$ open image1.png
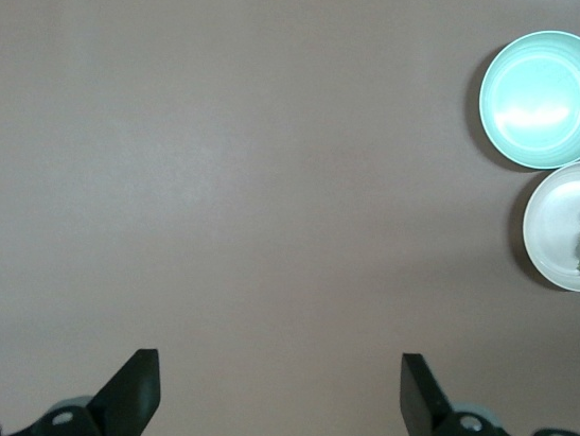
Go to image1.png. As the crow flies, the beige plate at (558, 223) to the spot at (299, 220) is three hundred ninety-nine millimetres.
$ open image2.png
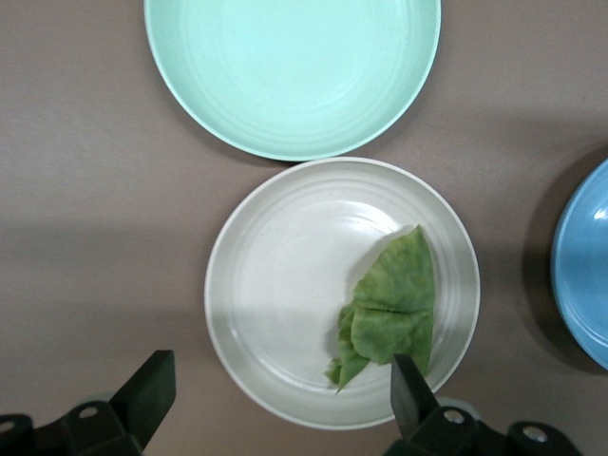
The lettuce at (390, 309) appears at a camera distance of two hundred sixty-seven millimetres.
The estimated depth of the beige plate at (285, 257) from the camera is two hundred eighty millimetres.
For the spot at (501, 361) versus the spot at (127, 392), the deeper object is the spot at (501, 361).
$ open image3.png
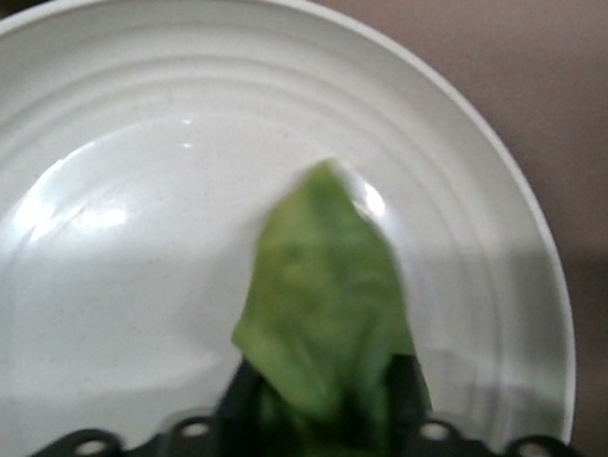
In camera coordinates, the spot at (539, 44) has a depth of one hundred seventy-one millimetres.
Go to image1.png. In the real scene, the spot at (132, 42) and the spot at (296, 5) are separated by two hundred fifty-five millimetres, point to point.
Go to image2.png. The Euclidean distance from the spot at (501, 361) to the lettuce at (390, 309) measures one hundred fourteen millimetres.
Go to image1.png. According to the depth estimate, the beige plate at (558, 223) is six hundred thirteen millimetres from the camera.
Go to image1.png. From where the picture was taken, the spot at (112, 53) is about six hundred thirty-two millimetres away.
